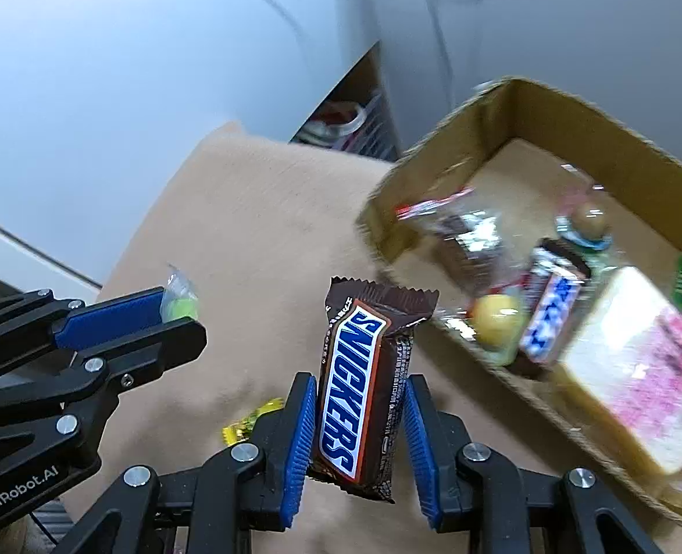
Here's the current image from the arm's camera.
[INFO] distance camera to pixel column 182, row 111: 34.8 cm
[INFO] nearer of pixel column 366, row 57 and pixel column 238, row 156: pixel column 238, row 156
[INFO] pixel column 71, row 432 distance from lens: 6.9 cm
